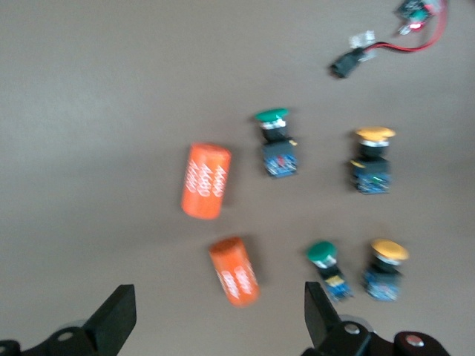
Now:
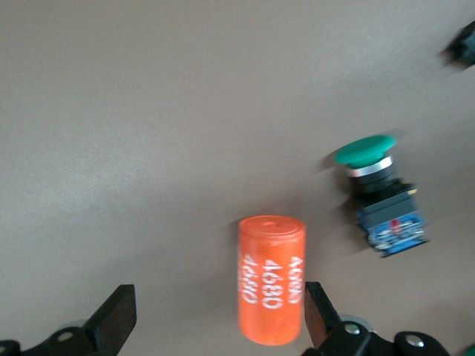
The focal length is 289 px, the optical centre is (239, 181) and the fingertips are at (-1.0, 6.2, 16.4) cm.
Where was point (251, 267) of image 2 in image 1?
[194, 169]
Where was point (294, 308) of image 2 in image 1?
[216, 199]
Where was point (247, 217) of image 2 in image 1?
[196, 142]
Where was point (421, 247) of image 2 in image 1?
[295, 177]
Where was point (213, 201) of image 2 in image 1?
[177, 130]
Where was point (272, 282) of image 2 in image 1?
[206, 180]
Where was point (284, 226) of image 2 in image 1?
[218, 150]
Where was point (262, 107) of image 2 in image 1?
[218, 76]
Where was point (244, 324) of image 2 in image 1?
[186, 205]
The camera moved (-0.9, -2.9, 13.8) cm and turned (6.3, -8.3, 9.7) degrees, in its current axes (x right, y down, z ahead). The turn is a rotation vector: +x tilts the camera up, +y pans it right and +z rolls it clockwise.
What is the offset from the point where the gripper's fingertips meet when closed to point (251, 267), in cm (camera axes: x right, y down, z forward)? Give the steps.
In image 1: (194, 169)
Lens distortion: small
With the camera's turn undone = (194, 169) rotated by (-6.3, 8.3, -9.7) degrees = (237, 205)
Disparity in y = 205 − 267 = -62 px
Pixels from centre = 205 − 181 = 24 px
Depth = (focal length × move down − pixels from centre × move ahead) ÷ disparity = (289 × (-2.9) − 24 × 13.8) ÷ (-62) = (-838.1 − 331.2) ÷ (-62) = -1169.3 ÷ (-62) = 18.9 cm
Right of the camera = (x − centre x) × depth ÷ focal length = (251 − 239) × 18.9 ÷ 289 = 0.8 cm
Down from the camera = (y − centre y) × depth ÷ focal length = (267 − 181) × 18.9 ÷ 289 = 5.6 cm
Offset = (right, down, depth) − fingertips = (0.8, 5.6, 18.9) − (-1.0, 6.2, 16.4) = (1.8, -0.6, 2.5) cm
Between the fingers? no
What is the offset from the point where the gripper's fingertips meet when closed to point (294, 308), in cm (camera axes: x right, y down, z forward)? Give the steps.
In image 1: (216, 199)
Lens distortion: small
With the camera's turn undone = (216, 199) rotated by (-6.3, 8.3, -9.7) degrees = (264, 231)
Disparity in y = 231 − 308 = -77 px
Pixels from centre = 231 − 181 = 50 px
Depth = (focal length × move down − pixels from centre × move ahead) ÷ disparity = (289 × (-2.9) − 50 × 13.8) ÷ (-77) = (-838.1 − 690) ÷ (-77) = -1528.1 ÷ (-77) = 19.8 cm
Right of the camera = (x − centre x) × depth ÷ focal length = (294 − 239) × 19.8 ÷ 289 = 3.8 cm
Down from the camera = (y − centre y) × depth ÷ focal length = (308 − 181) × 19.8 ÷ 289 = 8.7 cm
Offset = (right, down, depth) − fingertips = (3.8, 8.7, 19.8) − (-1.0, 6.2, 16.4) = (4.8, 2.5, 3.4) cm
Between the fingers? no
